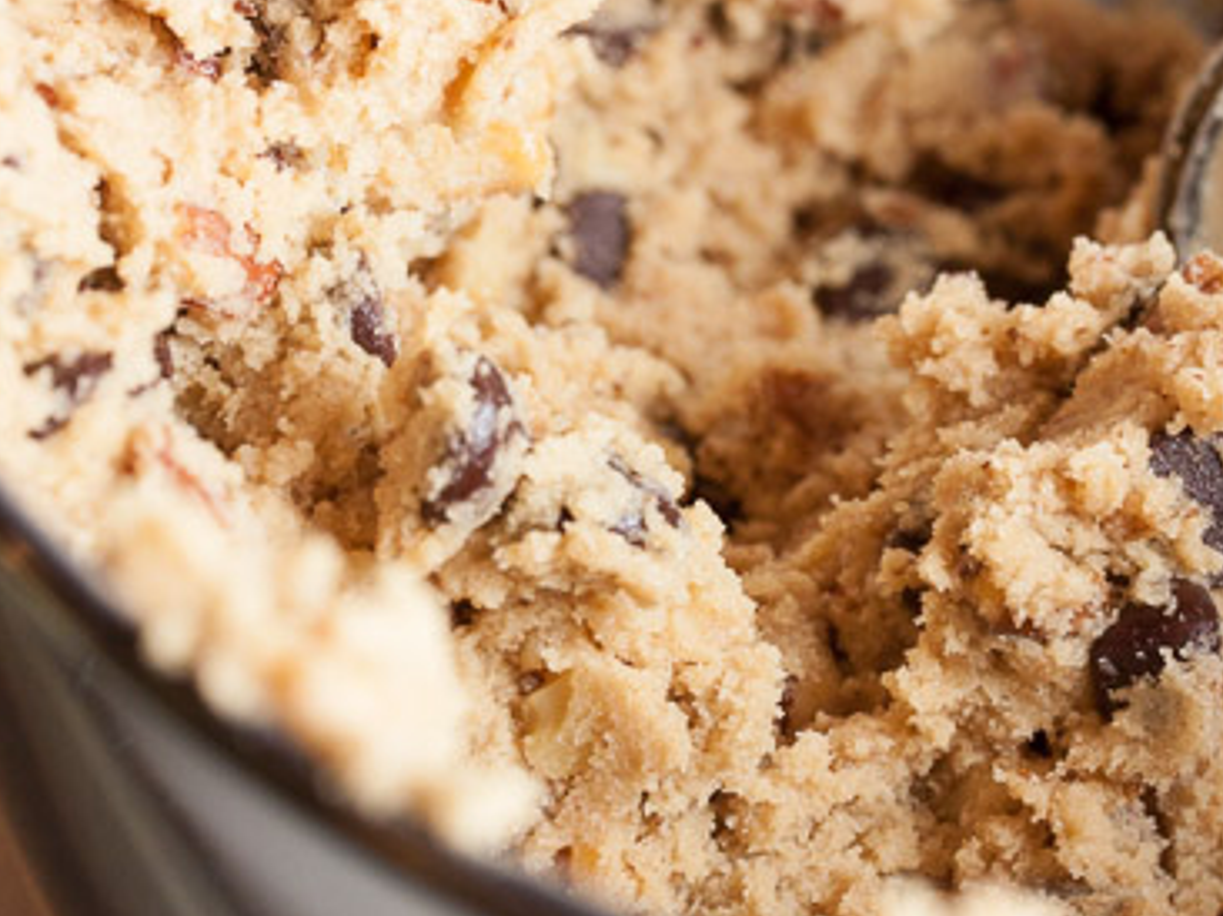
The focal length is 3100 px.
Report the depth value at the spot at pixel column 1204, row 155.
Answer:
Approximately 11.0 inches
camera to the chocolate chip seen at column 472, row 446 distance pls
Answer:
Approximately 8.4 inches
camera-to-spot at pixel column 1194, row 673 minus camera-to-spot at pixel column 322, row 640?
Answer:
Approximately 2.6 inches
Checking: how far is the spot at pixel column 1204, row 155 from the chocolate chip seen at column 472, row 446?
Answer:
Approximately 3.6 inches
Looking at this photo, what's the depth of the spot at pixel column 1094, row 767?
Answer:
Approximately 9.1 inches
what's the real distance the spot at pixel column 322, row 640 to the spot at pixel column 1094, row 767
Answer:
Approximately 3.3 inches
